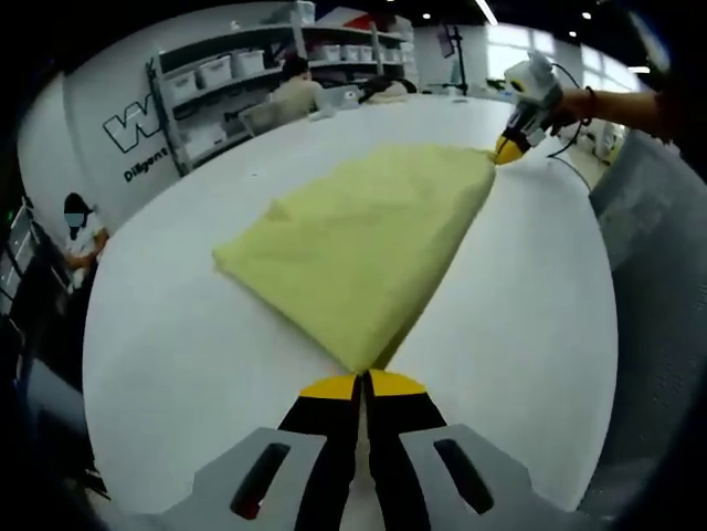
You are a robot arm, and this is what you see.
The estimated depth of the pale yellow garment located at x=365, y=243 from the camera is 19.4 centimeters.
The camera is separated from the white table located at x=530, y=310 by 13.4 centimeters.
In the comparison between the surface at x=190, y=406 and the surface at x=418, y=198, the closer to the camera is the surface at x=190, y=406.
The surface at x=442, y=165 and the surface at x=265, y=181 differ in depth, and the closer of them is the surface at x=442, y=165.
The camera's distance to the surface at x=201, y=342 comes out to 15.7 centimeters.
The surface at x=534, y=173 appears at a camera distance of 28.5 centimeters.
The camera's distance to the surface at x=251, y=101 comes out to 207.7 centimeters.
